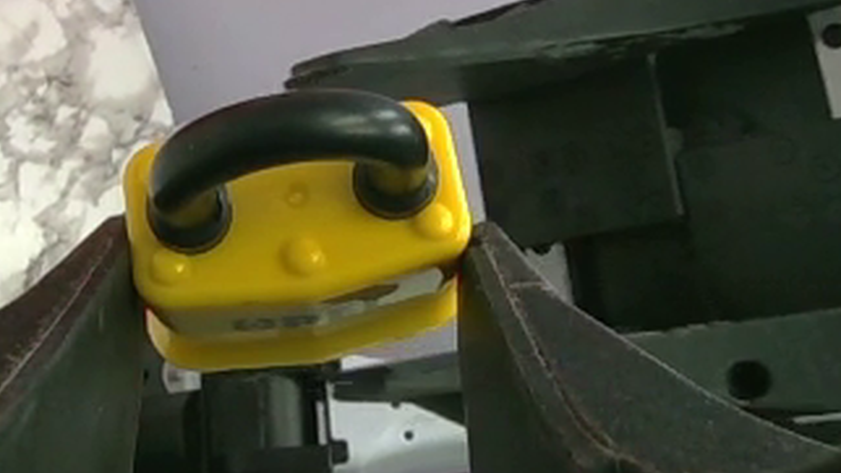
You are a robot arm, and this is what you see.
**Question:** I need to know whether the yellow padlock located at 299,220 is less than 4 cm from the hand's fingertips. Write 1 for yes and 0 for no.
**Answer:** 1

